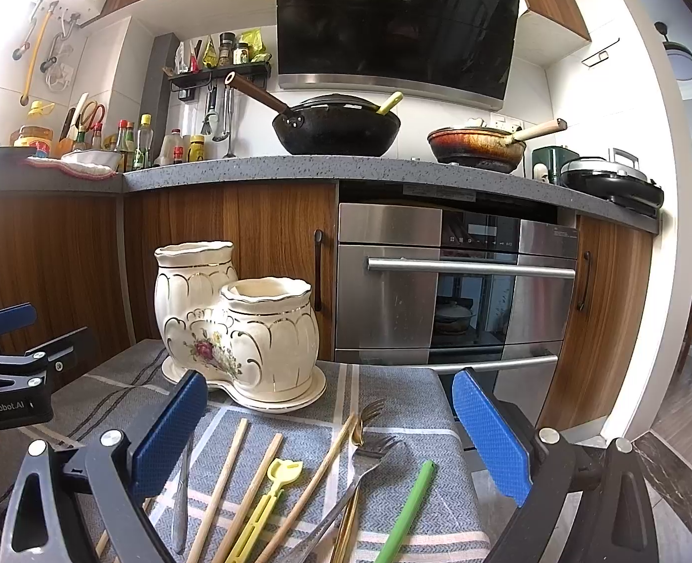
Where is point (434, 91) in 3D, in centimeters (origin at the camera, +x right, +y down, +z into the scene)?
(35.2, -73.1, 98.4)

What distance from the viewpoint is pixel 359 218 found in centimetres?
56.2

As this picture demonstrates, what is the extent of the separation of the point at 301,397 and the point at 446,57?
1.20 meters

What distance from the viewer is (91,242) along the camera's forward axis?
1.433ft

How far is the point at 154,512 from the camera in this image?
0.424 feet

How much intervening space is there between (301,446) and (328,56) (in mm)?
1154

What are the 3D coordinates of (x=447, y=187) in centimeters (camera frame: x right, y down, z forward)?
(19.3, -17.7, 53.5)

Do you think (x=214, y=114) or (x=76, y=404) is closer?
(x=76, y=404)

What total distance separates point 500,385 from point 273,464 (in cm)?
64.4

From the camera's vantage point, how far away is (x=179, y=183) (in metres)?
0.50

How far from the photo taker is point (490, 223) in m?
0.58

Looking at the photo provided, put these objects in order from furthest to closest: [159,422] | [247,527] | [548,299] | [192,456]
[548,299]
[192,456]
[247,527]
[159,422]

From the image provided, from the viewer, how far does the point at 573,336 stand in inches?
25.14

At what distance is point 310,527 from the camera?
0.473 feet

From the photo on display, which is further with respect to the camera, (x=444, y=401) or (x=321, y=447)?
(x=444, y=401)

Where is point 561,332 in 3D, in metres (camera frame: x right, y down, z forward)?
(0.553, 0.125, 0.634)

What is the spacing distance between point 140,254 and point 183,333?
0.43 metres

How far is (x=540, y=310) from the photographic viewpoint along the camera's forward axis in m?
0.62

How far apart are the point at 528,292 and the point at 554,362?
0.20 m

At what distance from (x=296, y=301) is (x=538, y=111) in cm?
147.9

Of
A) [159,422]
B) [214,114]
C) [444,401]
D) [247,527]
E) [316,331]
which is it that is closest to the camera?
[159,422]

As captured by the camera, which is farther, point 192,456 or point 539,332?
point 539,332

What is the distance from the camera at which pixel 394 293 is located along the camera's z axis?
593mm
